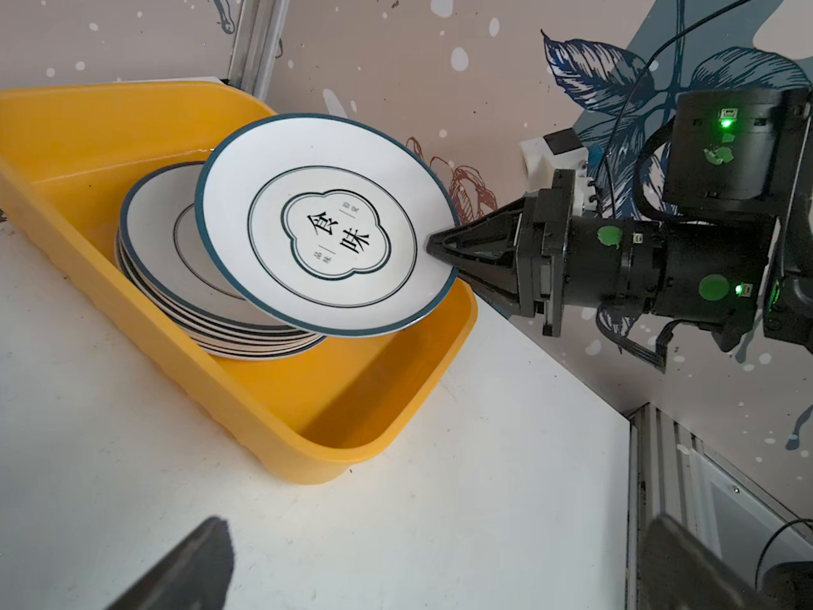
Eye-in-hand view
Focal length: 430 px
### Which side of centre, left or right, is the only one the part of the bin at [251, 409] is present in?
left

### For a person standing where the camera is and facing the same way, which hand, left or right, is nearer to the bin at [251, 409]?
left

